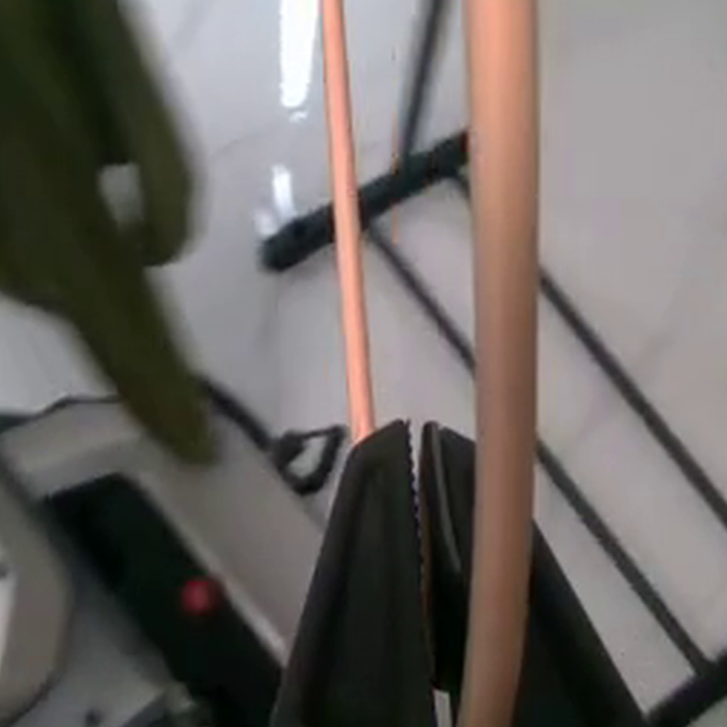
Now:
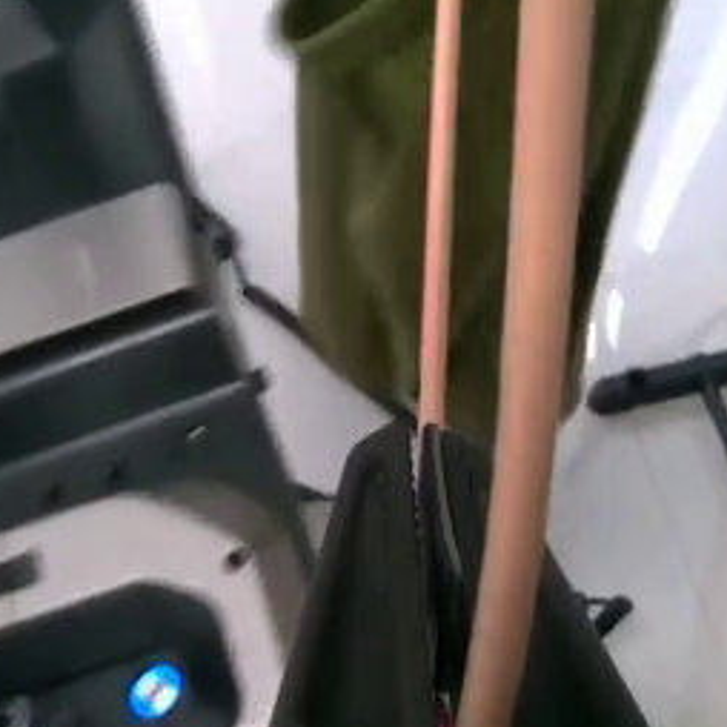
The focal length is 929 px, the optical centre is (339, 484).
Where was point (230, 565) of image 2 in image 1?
out of view
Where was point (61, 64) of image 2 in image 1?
out of view
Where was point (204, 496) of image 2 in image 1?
out of view
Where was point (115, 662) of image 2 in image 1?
out of view
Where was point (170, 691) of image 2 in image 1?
out of view
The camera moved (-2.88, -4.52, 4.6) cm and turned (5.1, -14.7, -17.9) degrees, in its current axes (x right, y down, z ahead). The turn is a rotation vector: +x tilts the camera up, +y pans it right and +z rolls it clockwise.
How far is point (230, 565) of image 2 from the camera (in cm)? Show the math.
In image 1: out of view, so can't triangulate
Depth by eye ≈ 31.9 cm
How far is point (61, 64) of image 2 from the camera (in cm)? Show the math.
In image 1: out of view, so can't triangulate
Depth by eye ≈ 38.9 cm
